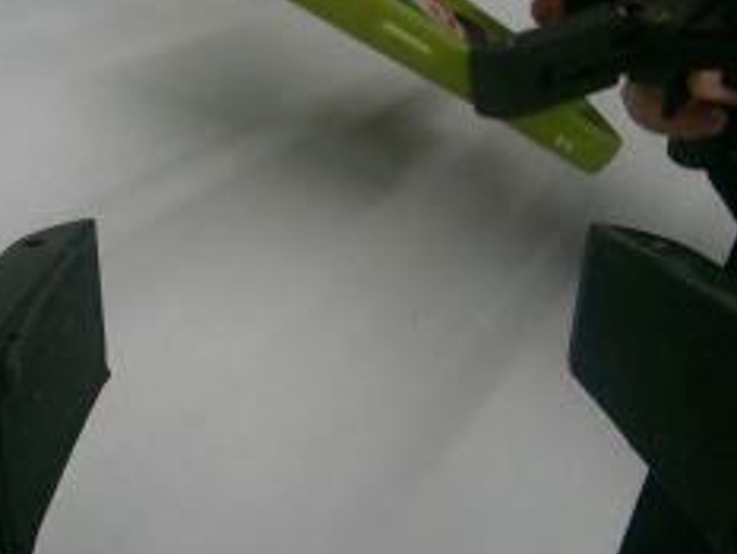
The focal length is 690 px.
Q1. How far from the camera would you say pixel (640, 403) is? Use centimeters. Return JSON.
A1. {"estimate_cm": 9.4}

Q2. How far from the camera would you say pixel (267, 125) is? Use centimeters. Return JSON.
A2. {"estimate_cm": 26.3}

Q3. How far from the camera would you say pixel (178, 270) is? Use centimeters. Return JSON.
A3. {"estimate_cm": 21.2}

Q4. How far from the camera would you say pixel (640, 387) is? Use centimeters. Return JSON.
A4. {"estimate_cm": 9.4}

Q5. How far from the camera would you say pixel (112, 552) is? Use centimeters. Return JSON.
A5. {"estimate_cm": 16.5}

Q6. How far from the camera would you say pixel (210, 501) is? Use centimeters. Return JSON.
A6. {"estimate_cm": 18.6}

